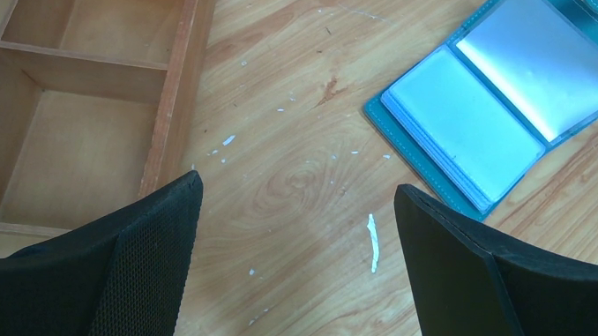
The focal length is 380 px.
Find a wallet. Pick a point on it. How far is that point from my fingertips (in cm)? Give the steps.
Where the fingertips would meet: at (298, 191), depth: about 14.9 cm
Wallet: at (536, 67), depth: about 23.7 cm
Ahead = object depth - fingertip depth = 23.7 - 14.9 = 8.8 cm
Right of the fingertips: about 14.9 cm
Down from the fingertips: about -6.7 cm
Straight-line distance = sqrt(ahead^2 + right^2 + down^2) = sqrt(8.8^2 + 14.9^2 + (-6.7)^2) = 18.6 cm
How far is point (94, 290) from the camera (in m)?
0.07
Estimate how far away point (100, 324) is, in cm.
7.6
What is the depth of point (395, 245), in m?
0.23
